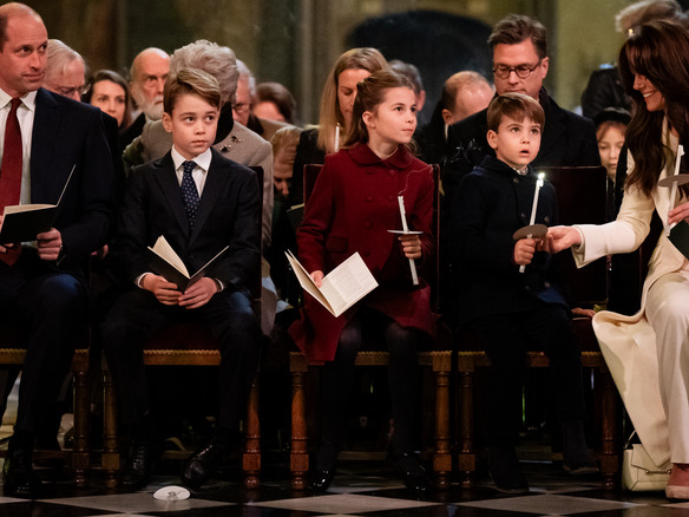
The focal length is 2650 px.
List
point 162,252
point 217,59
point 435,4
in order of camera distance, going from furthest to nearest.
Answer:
point 435,4 → point 217,59 → point 162,252

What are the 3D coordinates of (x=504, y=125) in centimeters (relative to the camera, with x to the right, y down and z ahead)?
(55, -46, 907)

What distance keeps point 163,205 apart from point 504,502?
1831 mm

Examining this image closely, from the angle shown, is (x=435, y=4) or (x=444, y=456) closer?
(x=444, y=456)

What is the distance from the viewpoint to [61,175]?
30.2ft

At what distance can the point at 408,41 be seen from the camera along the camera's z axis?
17.0 metres

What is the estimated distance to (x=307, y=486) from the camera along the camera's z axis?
28.9ft

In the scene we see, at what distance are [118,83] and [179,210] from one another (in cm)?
337

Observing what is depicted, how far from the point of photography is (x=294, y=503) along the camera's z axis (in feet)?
26.6

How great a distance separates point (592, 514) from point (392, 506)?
2.09 feet

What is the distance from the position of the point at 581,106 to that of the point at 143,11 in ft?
10.8

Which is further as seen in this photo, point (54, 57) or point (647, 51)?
point (54, 57)

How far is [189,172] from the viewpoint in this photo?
937 centimetres

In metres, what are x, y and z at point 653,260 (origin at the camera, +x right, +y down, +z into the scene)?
(1.07, 0.01, 9.17)

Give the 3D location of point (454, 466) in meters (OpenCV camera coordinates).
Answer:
(0.41, 0.77, 9.80)

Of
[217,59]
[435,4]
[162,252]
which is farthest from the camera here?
[435,4]

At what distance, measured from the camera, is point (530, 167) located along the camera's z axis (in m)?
9.70

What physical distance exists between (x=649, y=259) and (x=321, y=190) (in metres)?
1.20

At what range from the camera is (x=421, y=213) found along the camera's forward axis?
9.27 m

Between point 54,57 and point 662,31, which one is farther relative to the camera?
point 54,57

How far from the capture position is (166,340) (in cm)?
905

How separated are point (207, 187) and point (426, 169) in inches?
30.6

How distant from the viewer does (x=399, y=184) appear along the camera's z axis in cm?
924
